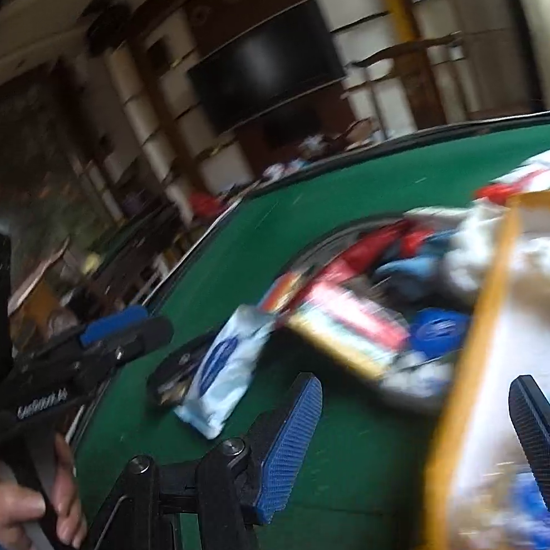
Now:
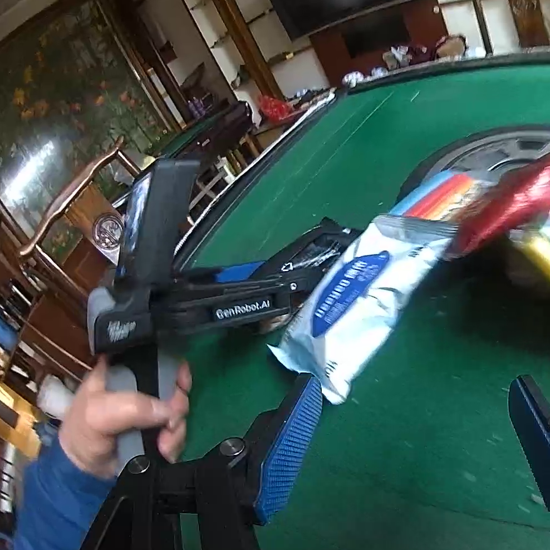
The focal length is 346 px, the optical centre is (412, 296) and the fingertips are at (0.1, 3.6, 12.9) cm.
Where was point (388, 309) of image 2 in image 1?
[241, 374]
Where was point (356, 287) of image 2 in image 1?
[220, 361]
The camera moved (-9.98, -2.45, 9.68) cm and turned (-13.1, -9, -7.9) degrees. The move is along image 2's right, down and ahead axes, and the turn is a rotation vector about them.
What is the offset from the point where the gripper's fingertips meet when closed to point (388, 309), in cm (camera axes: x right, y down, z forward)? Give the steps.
In image 1: (241, 374)
Lens distortion: too large to triangulate
Estimated depth ≈ 22.3 cm
Right of the camera = (x − centre x) × depth / focal length = (388 − 412) × 22.3 / 346 = -1.5 cm
Down from the camera = (y − centre y) × depth / focal length = (309 − 296) × 22.3 / 346 = 0.8 cm
From the fingertips = (right, down, depth) − fingertips = (-1.5, 0.8, 22.3) − (0.1, 3.6, 12.9) = (-1.6, -2.8, 9.4) cm
Is that point where the fingertips would close? no
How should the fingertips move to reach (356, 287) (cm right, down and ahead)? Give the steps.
In image 1: (220, 361)
Lens distortion: too large to triangulate
Estimated depth ≈ 22.2 cm
Right of the camera = (x − centre x) × depth / focal length = (356 − 412) × 22.2 / 346 = -3.6 cm
Down from the camera = (y − centre y) × depth / focal length = (287 − 296) × 22.2 / 346 = -0.6 cm
From the fingertips = (right, down, depth) − fingertips = (-3.6, -0.6, 22.2) − (0.1, 3.6, 12.9) = (-3.7, -4.2, 9.3) cm
Is that point where the fingertips would close? no
